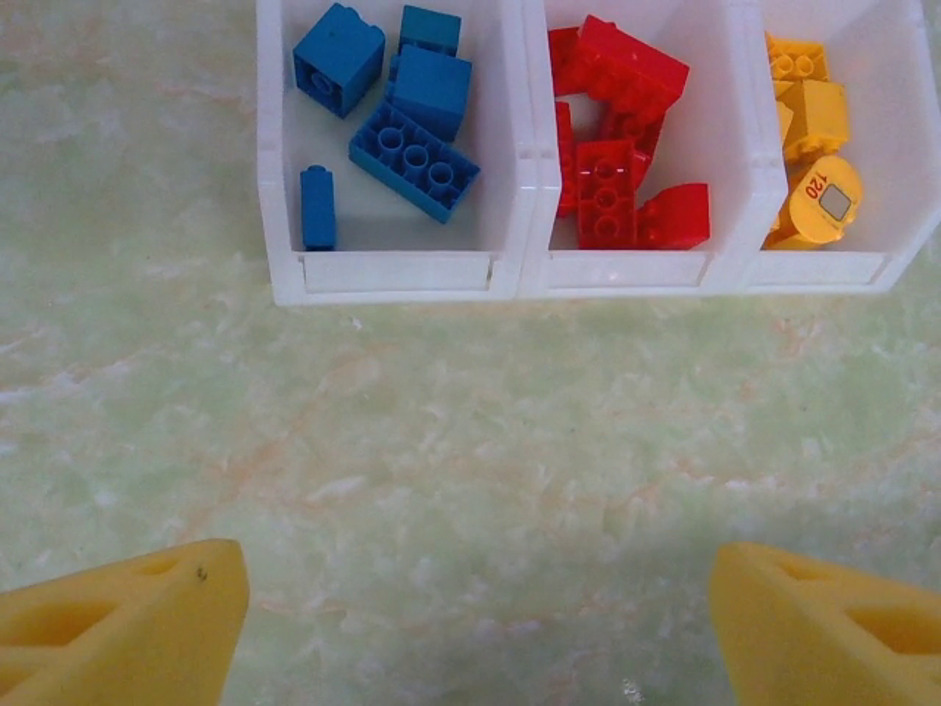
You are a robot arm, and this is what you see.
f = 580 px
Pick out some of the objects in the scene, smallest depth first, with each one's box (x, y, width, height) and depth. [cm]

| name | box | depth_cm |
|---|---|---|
| white plastic bin | [257, 0, 281, 304] | 27.6 |
| blue toy brick | [300, 165, 37, 87] | 28.3 |
| blue toy brick | [293, 3, 92, 115] | 29.7 |
| blue toy brick | [391, 46, 81, 97] | 30.5 |
| red toy brick | [565, 15, 125, 111] | 30.6 |
| white plastic bin | [520, 0, 267, 299] | 30.7 |
| blue toy brick | [398, 6, 64, 50] | 30.9 |
| blue toy brick | [350, 103, 129, 121] | 31.5 |
| red toy brick | [638, 184, 72, 66] | 31.6 |
| red toy brick | [556, 101, 22, 117] | 32.3 |
| red toy brick | [576, 140, 61, 110] | 32.4 |
| red toy brick | [548, 26, 36, 71] | 33.5 |
| red toy brick | [600, 106, 63, 82] | 34.1 |
| white plastic bin | [745, 0, 196, 293] | 34.5 |
| yellow toy brick | [765, 156, 100, 94] | 35.0 |
| yellow toy brick | [776, 101, 18, 43] | 35.2 |
| yellow toy brick | [779, 81, 72, 84] | 35.8 |
| yellow toy brick | [766, 34, 63, 47] | 37.3 |

